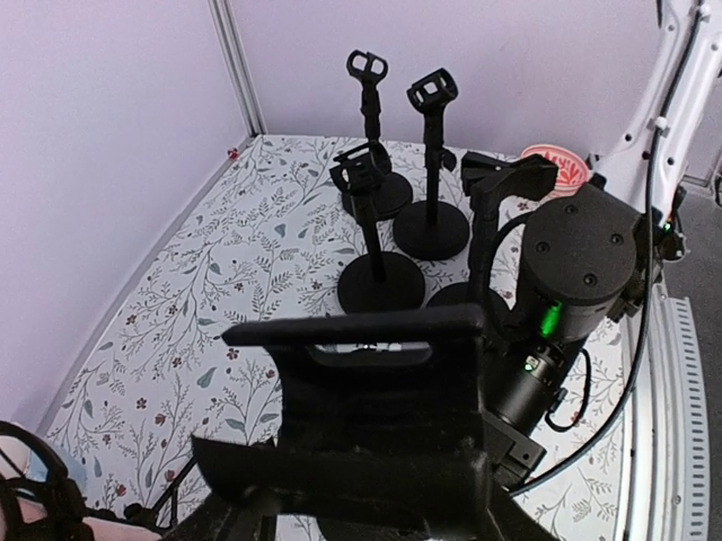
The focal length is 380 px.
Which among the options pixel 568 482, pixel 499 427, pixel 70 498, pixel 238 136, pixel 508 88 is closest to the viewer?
pixel 70 498

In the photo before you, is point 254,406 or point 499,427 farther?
point 254,406

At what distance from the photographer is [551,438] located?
0.341m

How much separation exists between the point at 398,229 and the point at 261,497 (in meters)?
0.496

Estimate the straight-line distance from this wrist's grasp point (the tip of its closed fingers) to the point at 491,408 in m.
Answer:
0.130

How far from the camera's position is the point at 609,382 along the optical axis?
0.367 metres

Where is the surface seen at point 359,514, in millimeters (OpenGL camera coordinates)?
(0, -51, -68)

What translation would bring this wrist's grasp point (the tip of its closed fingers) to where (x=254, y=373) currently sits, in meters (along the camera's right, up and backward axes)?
(-0.123, -0.077, -0.343)

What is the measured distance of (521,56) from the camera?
1.835ft

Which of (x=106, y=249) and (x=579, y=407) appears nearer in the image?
(x=579, y=407)

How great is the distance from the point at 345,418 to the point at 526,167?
0.257 m

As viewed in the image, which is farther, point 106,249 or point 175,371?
point 106,249

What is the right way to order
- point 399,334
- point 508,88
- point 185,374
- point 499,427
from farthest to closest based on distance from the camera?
point 508,88
point 185,374
point 499,427
point 399,334

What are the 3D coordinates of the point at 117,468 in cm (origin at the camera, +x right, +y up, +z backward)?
(-29.2, -24.7, -36.2)

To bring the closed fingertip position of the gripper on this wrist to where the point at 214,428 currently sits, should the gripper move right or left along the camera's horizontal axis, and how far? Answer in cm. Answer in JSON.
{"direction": "left", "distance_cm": 16.3}

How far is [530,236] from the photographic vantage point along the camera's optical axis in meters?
0.167

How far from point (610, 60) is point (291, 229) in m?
0.623

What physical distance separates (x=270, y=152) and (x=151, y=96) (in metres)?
0.273

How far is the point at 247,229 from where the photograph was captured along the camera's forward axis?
60.5 centimetres

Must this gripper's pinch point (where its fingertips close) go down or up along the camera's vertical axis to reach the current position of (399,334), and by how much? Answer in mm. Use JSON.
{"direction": "up", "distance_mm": 39}

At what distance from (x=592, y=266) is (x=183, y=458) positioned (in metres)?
0.434

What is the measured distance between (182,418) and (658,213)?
50.4 centimetres

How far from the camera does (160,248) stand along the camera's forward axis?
608mm

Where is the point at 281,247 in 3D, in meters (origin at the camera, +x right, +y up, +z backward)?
(-0.114, 0.027, -0.569)

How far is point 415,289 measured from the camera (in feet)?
1.570

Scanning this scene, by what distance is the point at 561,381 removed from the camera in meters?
0.204

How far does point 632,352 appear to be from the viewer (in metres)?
0.385
